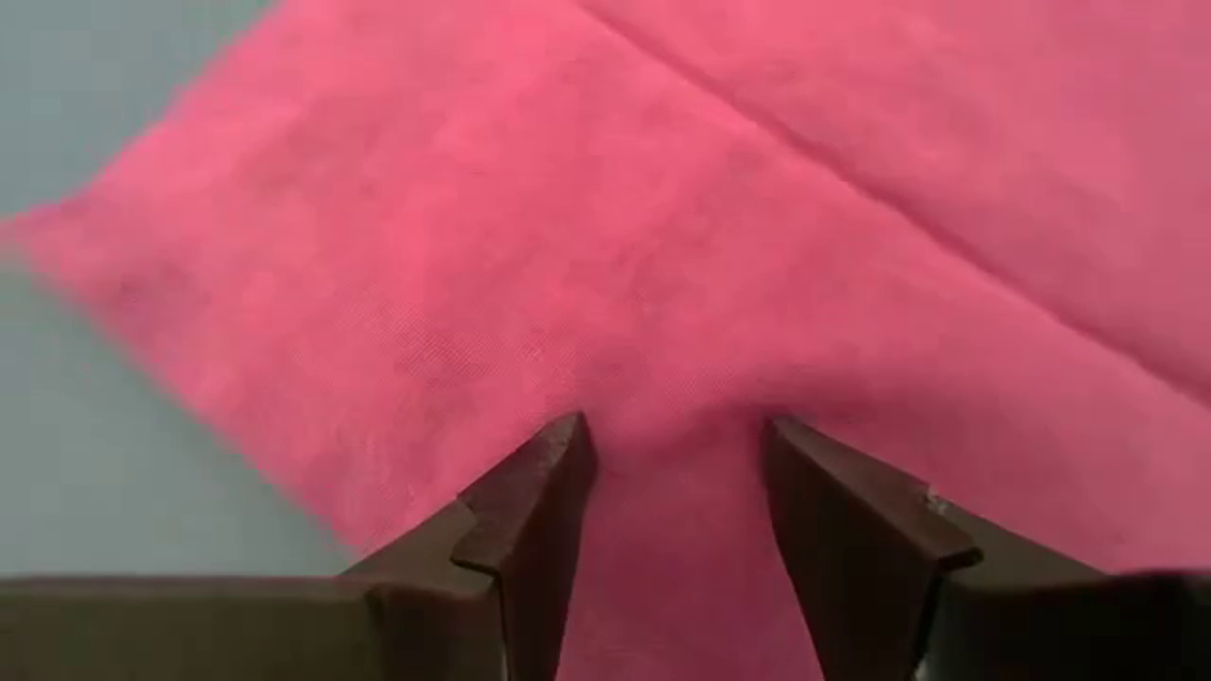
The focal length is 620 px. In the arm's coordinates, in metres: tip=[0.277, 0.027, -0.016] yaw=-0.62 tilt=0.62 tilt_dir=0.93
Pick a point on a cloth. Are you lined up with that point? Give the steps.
Cloth: pixel (672, 473)
Going straight down, the gripper lands at: (667, 453)
Error right in the picture ≈ 0.000 m
Error up in the picture ≈ -0.004 m
Picture right, in the arm's axes = (cos(yaw), sin(yaw)) = (cos(-0.62), sin(-0.62)) = (0.814, -0.581)
Picture up, in the arm's axes = (-sin(yaw), cos(yaw)) = (0.581, 0.814)
Move = error right * picture right + error up * picture up = 0.000 * (0.814, -0.581) + (-0.004) * (0.581, 0.814) = (-0.002, -0.003) m
New position = tip + move = (0.277, 0.027) + (-0.002, -0.003) = (0.275, 0.024) m
Distance to move = sqrt((-0.002)^2 + (-0.003)^2) = 0.004 m
Lined up (within 0.02 m)? 0.004 < 0.02, so yes
